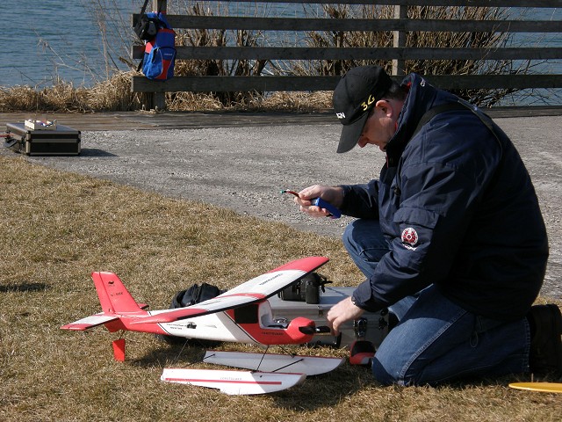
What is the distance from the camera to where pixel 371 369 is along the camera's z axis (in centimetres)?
397

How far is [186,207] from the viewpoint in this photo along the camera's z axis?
269 inches

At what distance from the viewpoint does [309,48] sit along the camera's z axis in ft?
40.4

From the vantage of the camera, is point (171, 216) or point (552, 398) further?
point (171, 216)

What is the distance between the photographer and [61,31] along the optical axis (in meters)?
23.5

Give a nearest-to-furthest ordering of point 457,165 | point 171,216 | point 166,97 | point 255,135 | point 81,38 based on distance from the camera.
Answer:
point 457,165 → point 171,216 → point 255,135 → point 166,97 → point 81,38

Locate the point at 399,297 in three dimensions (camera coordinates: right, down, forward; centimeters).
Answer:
(51, 37, 344)

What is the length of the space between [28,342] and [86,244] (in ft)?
5.69

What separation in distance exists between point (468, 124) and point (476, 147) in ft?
0.40

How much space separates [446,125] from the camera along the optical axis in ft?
11.1

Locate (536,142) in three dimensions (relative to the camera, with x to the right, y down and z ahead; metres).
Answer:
(3.27, -0.87, 10.35)

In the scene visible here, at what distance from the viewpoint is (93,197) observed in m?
7.10

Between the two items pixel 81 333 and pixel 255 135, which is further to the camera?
pixel 255 135

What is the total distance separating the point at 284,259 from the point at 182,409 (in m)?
2.20

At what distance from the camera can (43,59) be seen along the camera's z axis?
65.2 ft

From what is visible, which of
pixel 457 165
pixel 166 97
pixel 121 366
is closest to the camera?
pixel 457 165

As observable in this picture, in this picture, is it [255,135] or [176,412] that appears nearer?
[176,412]

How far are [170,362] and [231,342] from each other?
0.34 m

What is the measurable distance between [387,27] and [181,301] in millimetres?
9336

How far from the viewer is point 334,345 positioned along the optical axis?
4.21m

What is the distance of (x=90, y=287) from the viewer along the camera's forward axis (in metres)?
5.00

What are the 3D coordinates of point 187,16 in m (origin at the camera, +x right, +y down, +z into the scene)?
(-1.31, -2.73, 11.31)

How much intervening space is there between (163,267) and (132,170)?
309 centimetres
